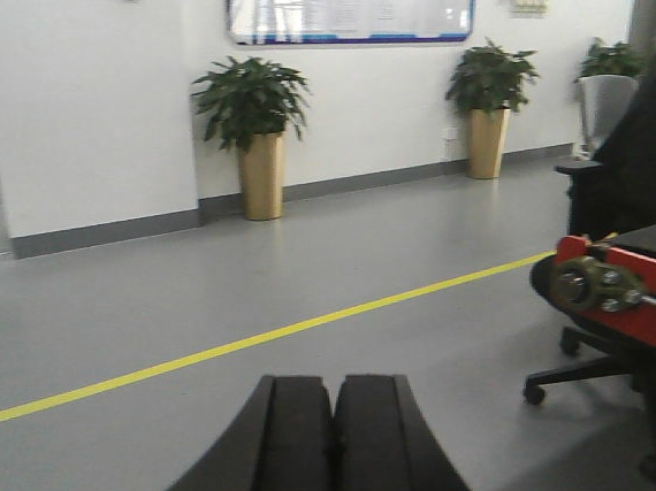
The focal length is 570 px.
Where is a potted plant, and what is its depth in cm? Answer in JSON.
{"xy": [252, 98], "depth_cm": 329.9}
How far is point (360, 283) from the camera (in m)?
2.616
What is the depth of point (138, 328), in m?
2.244
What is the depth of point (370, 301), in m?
2.417
